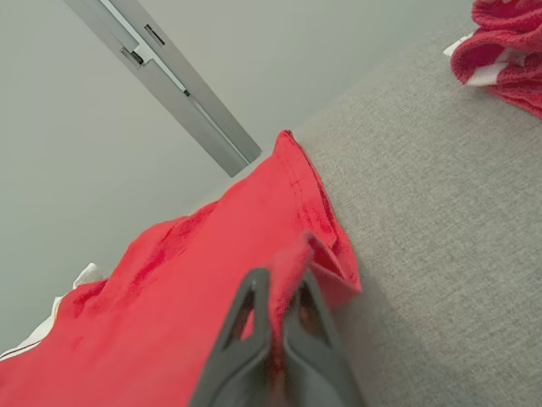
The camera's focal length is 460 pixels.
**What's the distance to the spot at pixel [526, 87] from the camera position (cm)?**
23.8

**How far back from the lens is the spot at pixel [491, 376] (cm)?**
15.4

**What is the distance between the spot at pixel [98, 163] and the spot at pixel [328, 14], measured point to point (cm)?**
39.3

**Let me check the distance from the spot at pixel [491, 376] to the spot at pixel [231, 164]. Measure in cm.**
60.3

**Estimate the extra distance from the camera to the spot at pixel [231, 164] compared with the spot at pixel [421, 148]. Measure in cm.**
46.4

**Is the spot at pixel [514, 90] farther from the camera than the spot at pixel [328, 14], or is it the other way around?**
spot at pixel [328, 14]

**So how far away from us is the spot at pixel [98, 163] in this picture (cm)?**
69.5

